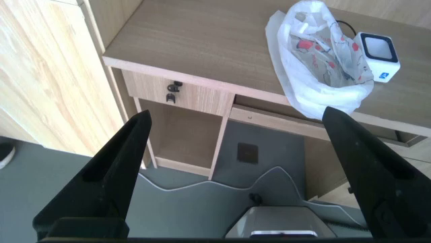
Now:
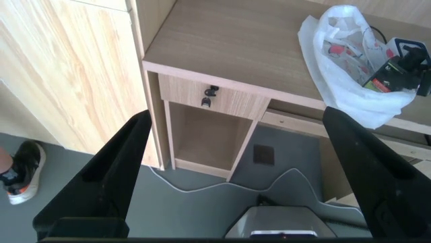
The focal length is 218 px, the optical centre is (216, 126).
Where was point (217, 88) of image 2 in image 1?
[181, 84]
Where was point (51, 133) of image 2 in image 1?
[28, 132]
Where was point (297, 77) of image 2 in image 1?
[261, 72]
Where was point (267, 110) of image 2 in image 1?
[234, 106]
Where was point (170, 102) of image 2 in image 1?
[140, 99]
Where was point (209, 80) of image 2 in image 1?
[171, 76]
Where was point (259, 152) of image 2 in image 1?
[243, 150]
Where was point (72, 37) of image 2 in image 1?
[29, 32]
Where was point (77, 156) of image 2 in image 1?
[57, 155]
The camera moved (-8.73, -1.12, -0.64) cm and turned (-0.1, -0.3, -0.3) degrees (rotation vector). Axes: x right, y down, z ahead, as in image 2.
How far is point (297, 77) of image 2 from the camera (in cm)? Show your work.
In image 1: (261, 72)
Lens distortion: small
Without the rotation = (261, 72) rotated by (0.1, 0.3, 0.3) degrees = (262, 72)
Disparity in x = 262 - 297 = -35 px
Pixels from centre = 262 - 216 = 46 px
Depth = (focal length * move right - pixels from centre * move ahead) / disparity = (218 * (-8.73) - 46 * (-0.64)) / (-35) = (-1903.14 - (-29.44)) / (-35) = -1873.7 / (-35) = 53.5 cm
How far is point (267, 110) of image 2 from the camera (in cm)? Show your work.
In image 1: (234, 106)
Lens distortion: small
Without the rotation = (234, 106) rotated by (0.1, 0.3, 0.3) degrees = (235, 106)
Disparity in x = 235 - 267 = -32 px
Pixels from centre = 235 - 216 = 19 px
Depth = (focal length * move right - pixels from centre * move ahead) / disparity = (218 * (-8.73) - 19 * (-0.64)) / (-32) = (-1903.14 - (-12.16)) / (-32) = -1890.98 / (-32) = 59.1 cm
